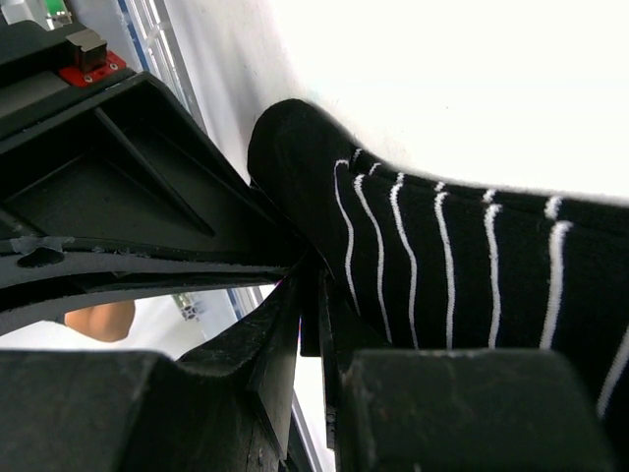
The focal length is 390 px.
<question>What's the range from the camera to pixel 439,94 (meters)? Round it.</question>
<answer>0.08</answer>
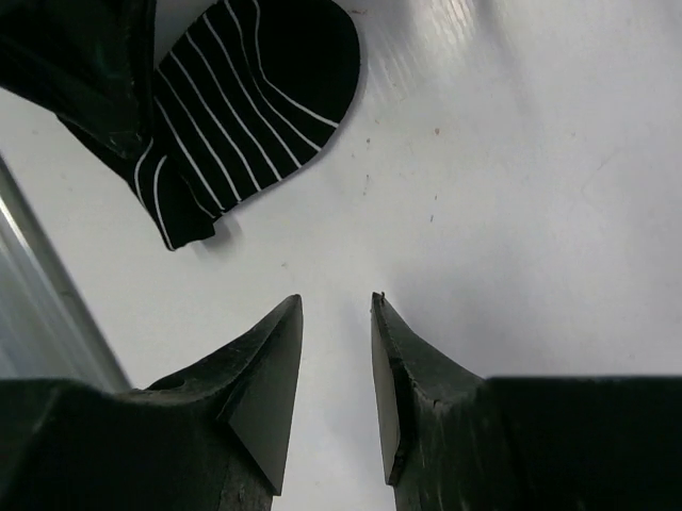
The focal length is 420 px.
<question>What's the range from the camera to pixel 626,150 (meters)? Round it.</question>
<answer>0.17</answer>
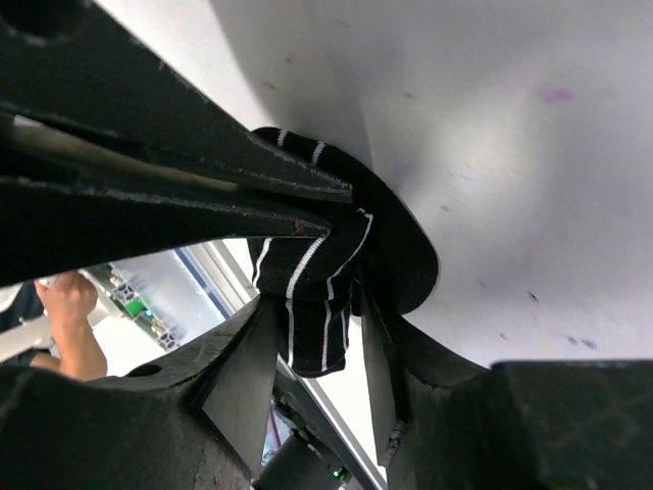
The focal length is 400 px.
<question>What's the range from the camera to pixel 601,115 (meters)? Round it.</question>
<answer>0.06</answer>
